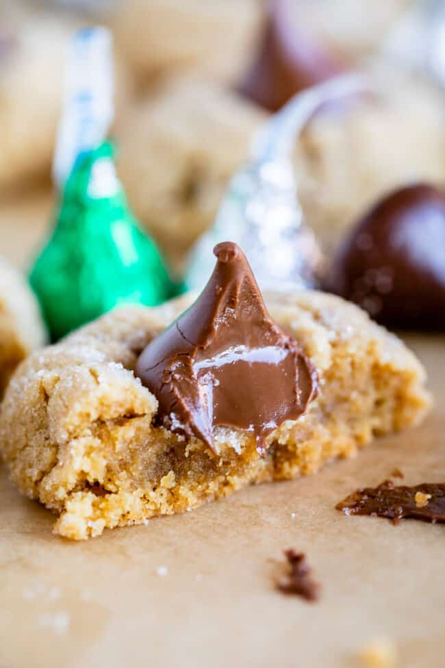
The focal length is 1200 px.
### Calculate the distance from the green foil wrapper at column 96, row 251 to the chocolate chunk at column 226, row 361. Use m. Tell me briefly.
My estimate is 0.039 m.

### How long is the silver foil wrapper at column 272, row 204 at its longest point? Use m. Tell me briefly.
Best guess, 0.034 m.

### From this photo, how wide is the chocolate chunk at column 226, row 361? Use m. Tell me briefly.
Approximately 0.023 m.

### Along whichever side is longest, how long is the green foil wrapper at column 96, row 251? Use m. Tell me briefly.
Estimated 0.025 m.

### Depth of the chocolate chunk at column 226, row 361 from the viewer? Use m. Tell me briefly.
Estimated at 0.133 m.

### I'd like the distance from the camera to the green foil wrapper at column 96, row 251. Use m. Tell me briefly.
0.165 m from the camera.

